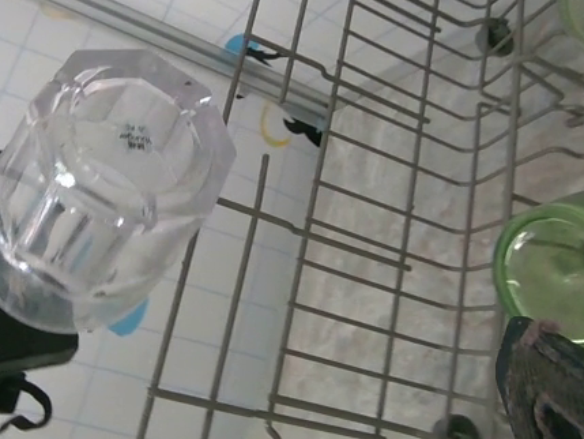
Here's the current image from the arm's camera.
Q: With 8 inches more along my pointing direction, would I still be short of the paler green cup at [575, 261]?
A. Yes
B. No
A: B
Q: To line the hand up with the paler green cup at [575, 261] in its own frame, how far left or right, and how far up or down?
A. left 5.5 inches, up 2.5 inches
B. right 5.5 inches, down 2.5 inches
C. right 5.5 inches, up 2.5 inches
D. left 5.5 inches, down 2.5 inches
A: B
